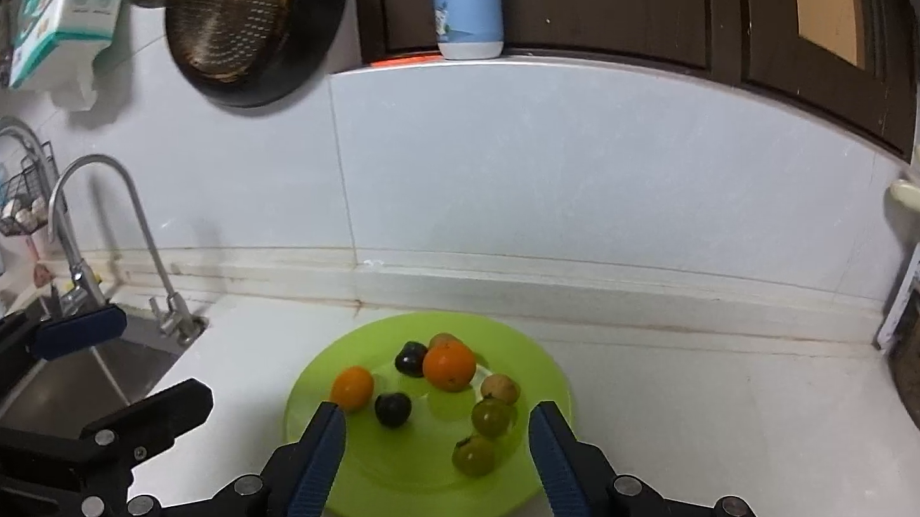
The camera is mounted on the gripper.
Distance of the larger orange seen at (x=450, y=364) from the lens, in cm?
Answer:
roughly 29.4 centimetres
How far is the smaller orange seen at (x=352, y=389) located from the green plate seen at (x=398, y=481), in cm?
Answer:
roughly 8.0 centimetres
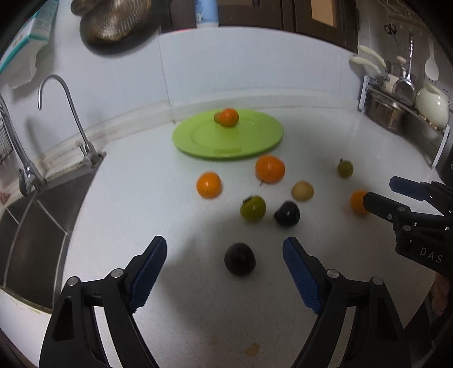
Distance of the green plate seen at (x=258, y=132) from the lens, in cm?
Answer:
roughly 32.9 centimetres
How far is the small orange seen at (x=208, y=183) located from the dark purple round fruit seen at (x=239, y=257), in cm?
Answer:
roughly 9.8 centimetres
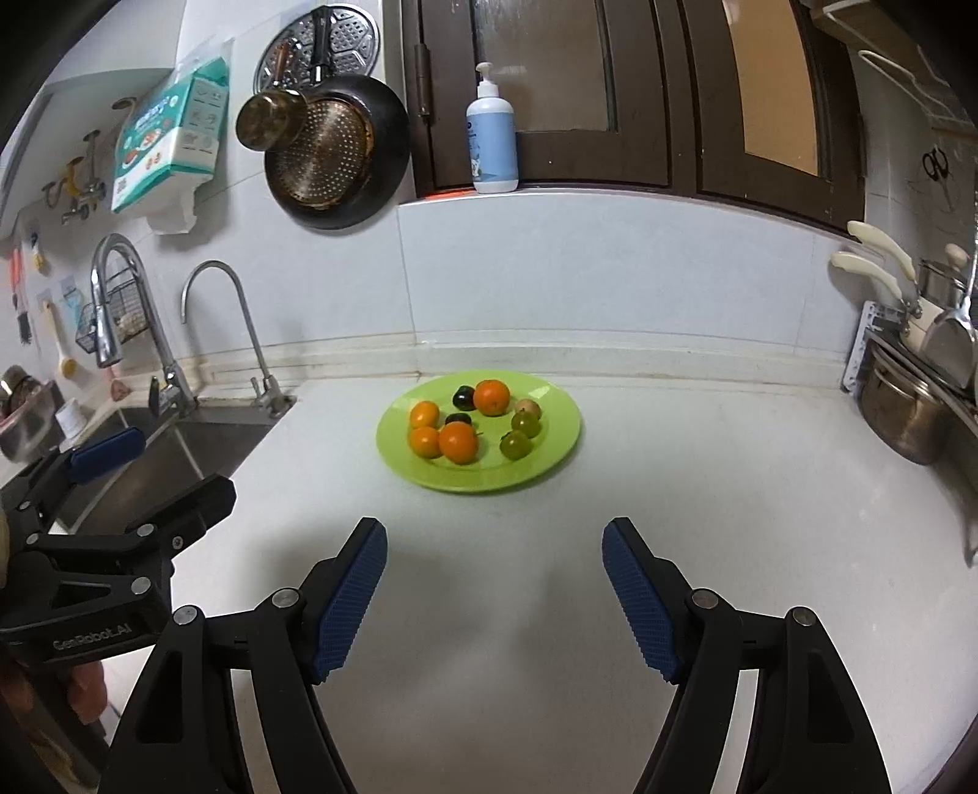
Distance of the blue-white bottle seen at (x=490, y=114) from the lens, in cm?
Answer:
roughly 34.2 centimetres
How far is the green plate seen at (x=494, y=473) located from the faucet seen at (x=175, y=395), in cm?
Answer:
roughly 63.4 centimetres
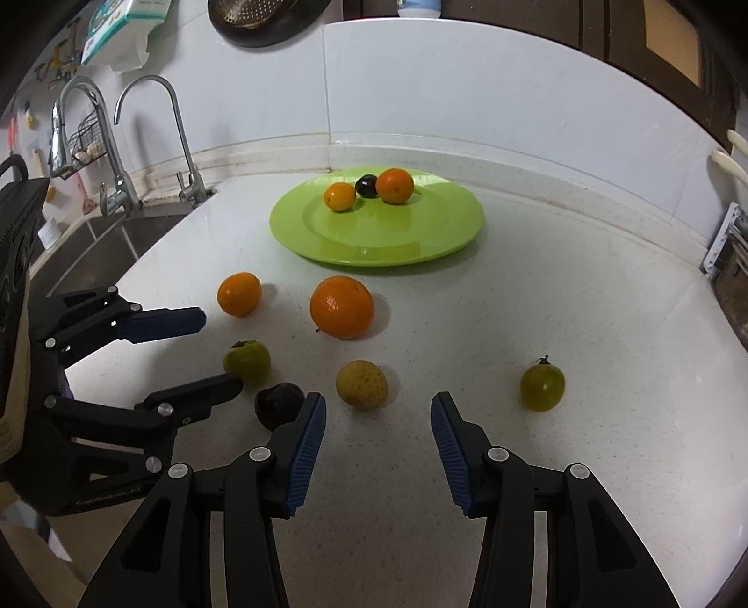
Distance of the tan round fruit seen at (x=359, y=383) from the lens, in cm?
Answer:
roughly 14.3 centimetres
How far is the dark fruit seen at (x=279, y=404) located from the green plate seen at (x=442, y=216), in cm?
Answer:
roughly 23.7 centimetres
